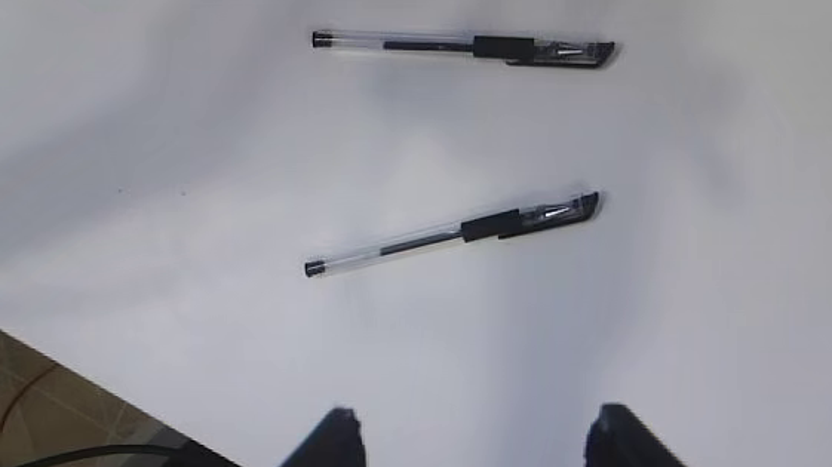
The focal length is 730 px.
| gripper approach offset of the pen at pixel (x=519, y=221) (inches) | 9.2 |
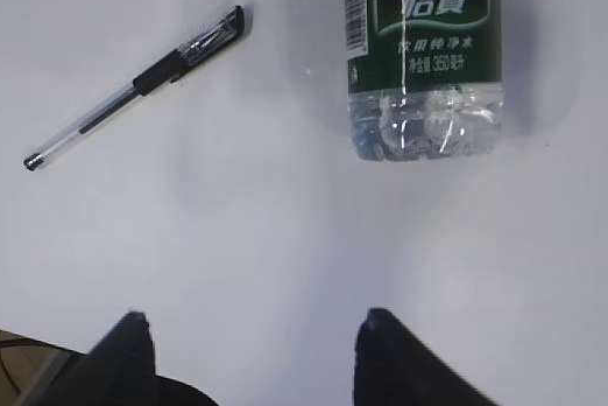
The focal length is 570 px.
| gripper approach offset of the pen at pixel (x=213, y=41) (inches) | 7.5 |
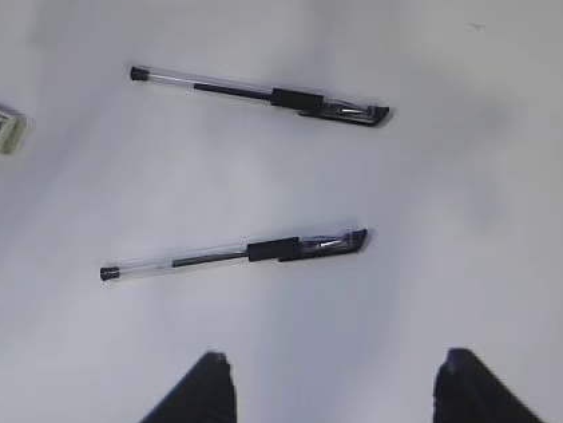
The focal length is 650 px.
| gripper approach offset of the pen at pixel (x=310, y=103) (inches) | 10.8 |
